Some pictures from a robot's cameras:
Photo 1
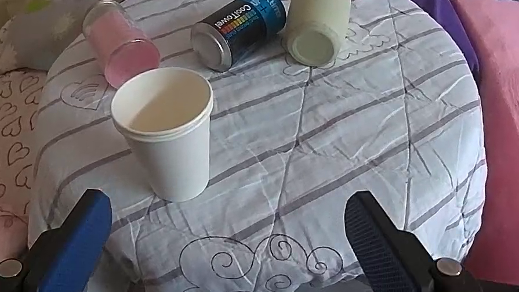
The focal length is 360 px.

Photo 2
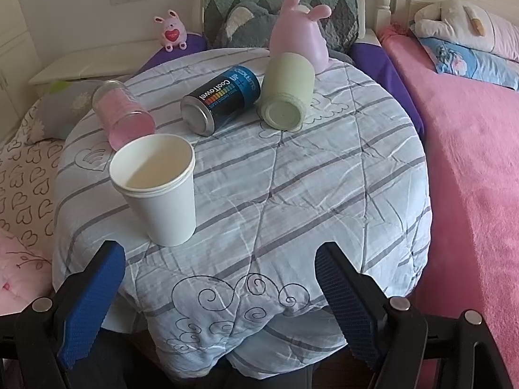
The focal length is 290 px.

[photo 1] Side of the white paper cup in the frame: left.
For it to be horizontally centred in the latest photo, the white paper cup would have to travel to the right.
